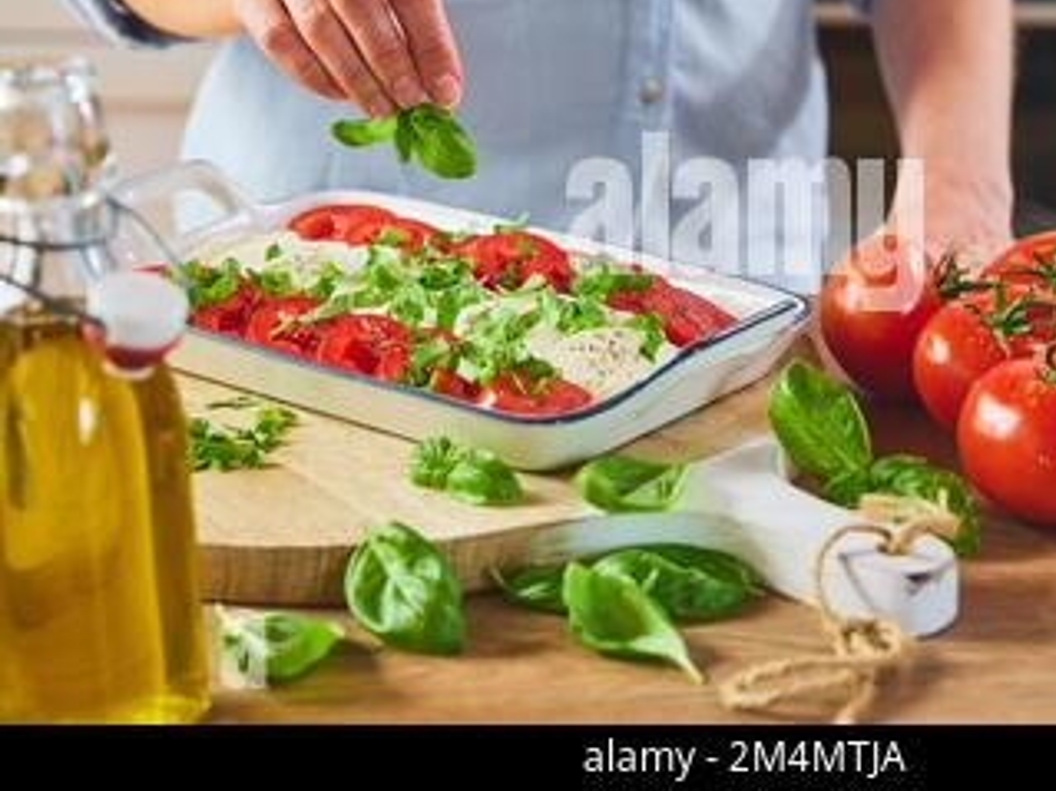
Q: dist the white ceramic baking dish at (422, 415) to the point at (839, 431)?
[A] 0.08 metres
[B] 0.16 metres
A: B
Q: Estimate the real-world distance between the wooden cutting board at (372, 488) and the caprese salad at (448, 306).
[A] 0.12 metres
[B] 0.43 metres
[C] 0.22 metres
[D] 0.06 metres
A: A
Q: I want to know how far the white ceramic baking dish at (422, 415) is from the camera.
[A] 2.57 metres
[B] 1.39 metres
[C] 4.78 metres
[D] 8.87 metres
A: B
